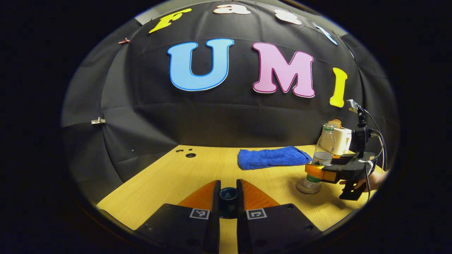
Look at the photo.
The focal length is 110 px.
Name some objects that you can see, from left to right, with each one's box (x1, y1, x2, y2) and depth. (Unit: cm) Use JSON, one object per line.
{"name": "blue letter U", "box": [167, 38, 234, 91], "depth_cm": 45.7}
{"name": "blue towel", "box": [238, 146, 312, 170], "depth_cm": 46.0}
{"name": "pink letter M", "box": [252, 42, 315, 98], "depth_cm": 40.3}

